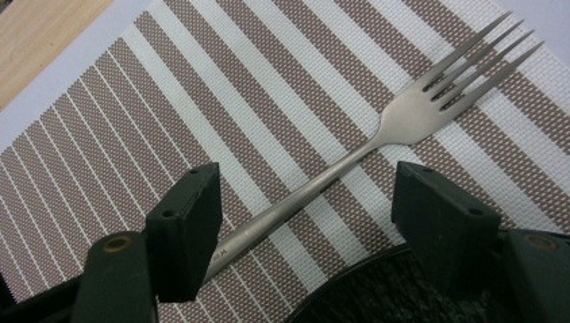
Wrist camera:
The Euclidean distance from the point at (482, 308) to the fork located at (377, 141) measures 8 cm.
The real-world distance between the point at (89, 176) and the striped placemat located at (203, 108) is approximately 8 cm.
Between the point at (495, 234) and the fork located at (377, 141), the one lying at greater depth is the fork located at (377, 141).
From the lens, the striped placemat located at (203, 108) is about 17 cm away.
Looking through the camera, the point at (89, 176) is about 18 cm away.
